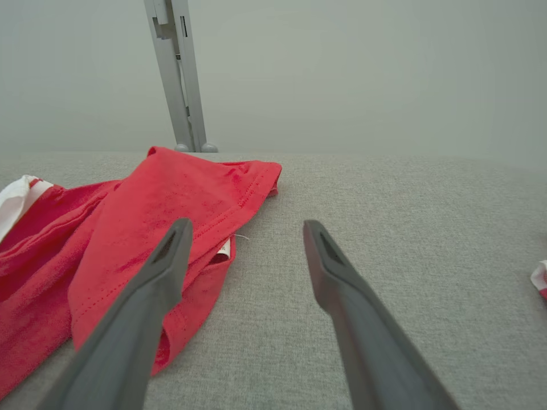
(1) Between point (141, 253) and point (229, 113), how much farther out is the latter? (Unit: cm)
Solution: 47.1
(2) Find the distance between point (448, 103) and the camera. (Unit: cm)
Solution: 61.2
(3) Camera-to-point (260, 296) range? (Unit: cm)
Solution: 19.2
